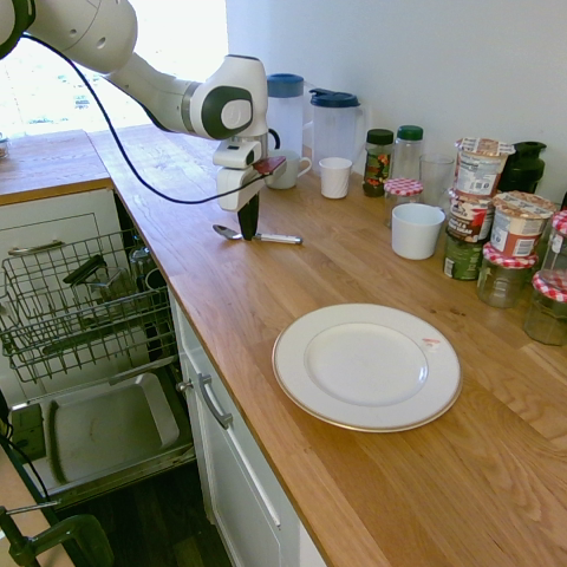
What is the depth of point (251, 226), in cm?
93.2
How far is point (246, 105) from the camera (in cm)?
75.4
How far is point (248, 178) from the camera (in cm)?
86.8
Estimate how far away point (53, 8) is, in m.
0.488
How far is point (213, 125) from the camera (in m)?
0.728
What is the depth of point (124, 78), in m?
0.693
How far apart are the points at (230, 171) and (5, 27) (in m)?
0.432
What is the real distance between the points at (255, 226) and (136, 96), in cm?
34.6
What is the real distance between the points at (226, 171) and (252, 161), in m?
0.052
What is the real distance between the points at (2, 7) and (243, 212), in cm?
54.0
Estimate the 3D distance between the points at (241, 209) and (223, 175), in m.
0.104
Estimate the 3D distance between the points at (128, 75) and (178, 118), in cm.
9.7
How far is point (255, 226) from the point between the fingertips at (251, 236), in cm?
2.5
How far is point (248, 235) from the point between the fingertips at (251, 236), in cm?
2.8
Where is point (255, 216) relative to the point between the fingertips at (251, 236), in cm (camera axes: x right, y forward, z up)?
1.1, -1.2, 4.1
